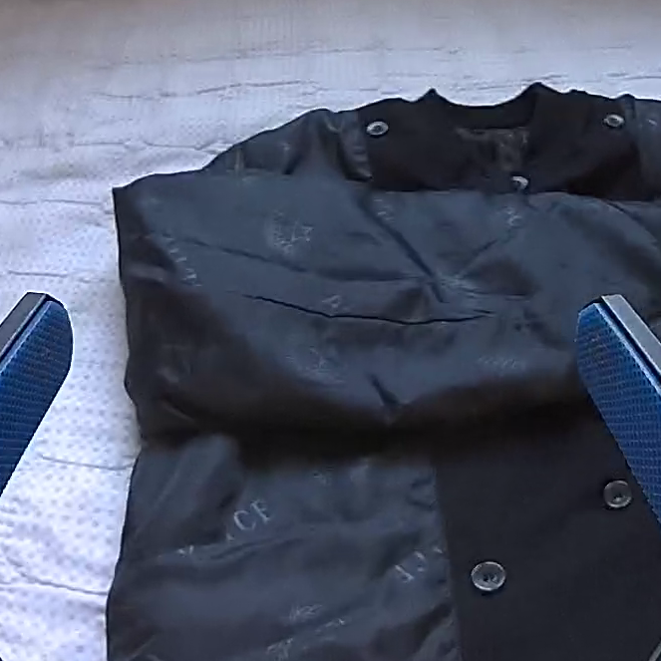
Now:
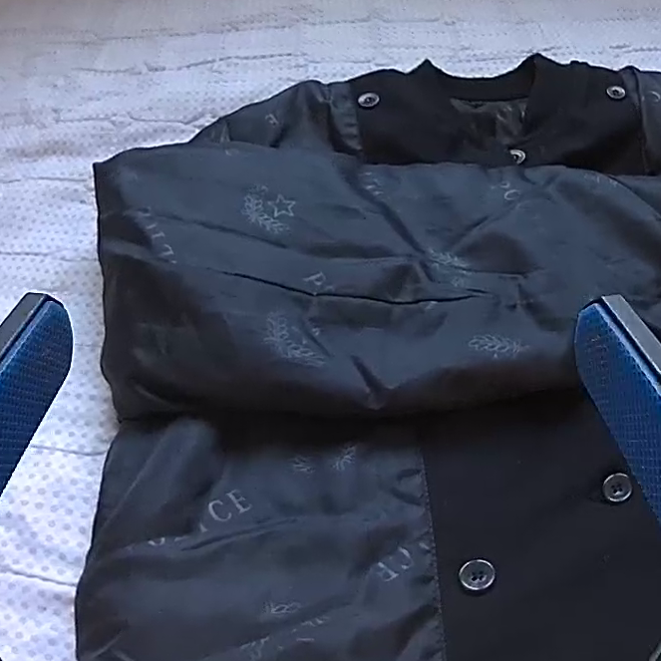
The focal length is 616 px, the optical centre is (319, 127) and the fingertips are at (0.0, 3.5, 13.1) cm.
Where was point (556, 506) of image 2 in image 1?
[561, 512]
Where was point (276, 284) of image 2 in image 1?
[295, 306]
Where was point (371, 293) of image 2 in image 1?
[384, 314]
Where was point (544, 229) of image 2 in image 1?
[547, 253]
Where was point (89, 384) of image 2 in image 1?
[111, 401]
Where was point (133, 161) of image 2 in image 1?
[153, 187]
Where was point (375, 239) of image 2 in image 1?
[388, 263]
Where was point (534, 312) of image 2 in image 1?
[539, 331]
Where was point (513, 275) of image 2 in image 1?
[519, 297]
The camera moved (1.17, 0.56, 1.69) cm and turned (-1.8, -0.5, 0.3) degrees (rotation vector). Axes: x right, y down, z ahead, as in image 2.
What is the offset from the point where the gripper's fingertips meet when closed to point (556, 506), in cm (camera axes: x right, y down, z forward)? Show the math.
Same point in image 1: (561, 512)
Lens distortion: too large to triangulate
Depth ≈ 21.4 cm
Right of the camera ≈ 10.2 cm
Down from the camera ≈ 16.3 cm
From the fingertips = (right, down, depth) - fingertips = (10.2, 16.3, 21.4) - (0.0, 3.5, 13.1) = (10.2, 12.8, 8.3) cm
Would closing now pinch that exact spot? no
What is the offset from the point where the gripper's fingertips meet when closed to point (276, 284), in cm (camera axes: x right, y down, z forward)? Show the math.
Same point in image 1: (295, 306)
Lens distortion: small
Without the rotation = (295, 306) rotated by (1.8, 0.5, -0.3) degrees = (301, 285)
Parallax in x = 301 - 276 = 25 px
Pixels from centre = 301 - 319 = -18 px
Depth = (focal length × move right - pixels from centre × move ahead) / parallax = (616 × 1.17 - (-18) × 1.69) / 25 = (720.72 - (-30.42)) / 25 = 751.14 / 25 = 30.0 cm
Right of the camera ≈ -2.1 cm
Down from the camera ≈ 7.9 cm
From the fingertips = (right, down, depth) - fingertips = (-2.1, 7.9, 30.0) - (0.0, 3.5, 13.1) = (-2.1, 4.4, 16.9) cm
Would closing now pinch that exact spot? no
